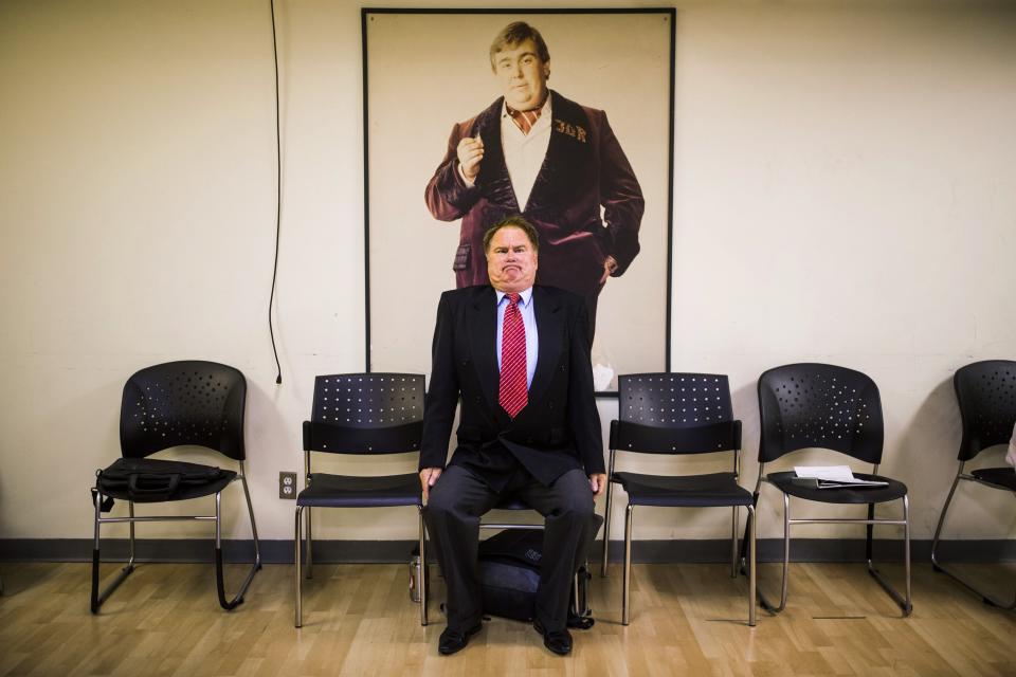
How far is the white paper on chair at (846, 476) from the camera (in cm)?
299.6
